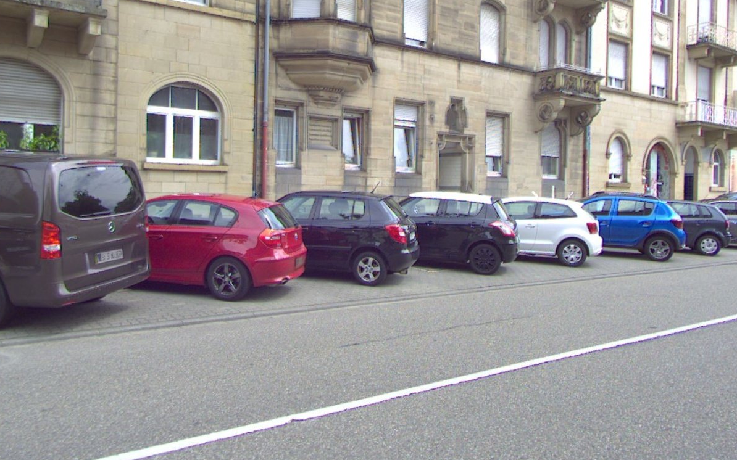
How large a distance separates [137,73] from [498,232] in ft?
28.0

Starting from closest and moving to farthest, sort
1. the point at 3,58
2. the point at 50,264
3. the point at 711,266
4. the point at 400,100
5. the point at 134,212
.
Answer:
the point at 50,264, the point at 134,212, the point at 3,58, the point at 711,266, the point at 400,100

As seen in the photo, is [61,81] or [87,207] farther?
[61,81]

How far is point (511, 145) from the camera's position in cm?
2223

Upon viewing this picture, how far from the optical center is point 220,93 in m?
14.6

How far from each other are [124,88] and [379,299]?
8135 millimetres

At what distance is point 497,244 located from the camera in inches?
482

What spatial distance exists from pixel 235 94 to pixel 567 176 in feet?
48.2

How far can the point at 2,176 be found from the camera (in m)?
5.94

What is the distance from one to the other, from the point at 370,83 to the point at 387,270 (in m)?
8.12

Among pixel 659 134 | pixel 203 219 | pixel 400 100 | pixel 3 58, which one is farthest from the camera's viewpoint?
pixel 659 134

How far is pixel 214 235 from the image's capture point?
8.38 meters

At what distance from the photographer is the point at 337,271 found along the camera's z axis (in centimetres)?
1071

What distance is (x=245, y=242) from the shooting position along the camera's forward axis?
27.3ft

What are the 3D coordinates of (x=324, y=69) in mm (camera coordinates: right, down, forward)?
(-1168, -4037, 15669)

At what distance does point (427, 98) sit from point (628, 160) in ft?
40.5

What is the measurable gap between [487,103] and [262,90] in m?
9.03

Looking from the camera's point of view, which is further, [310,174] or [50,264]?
[310,174]

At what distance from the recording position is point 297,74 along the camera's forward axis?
15819mm

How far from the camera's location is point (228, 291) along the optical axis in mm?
8473

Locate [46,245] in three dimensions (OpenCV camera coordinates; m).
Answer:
(-3.36, 0.16, 6.01)

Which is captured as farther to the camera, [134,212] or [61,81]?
[61,81]

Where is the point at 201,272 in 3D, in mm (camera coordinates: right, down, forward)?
(-2367, 589, 8419)
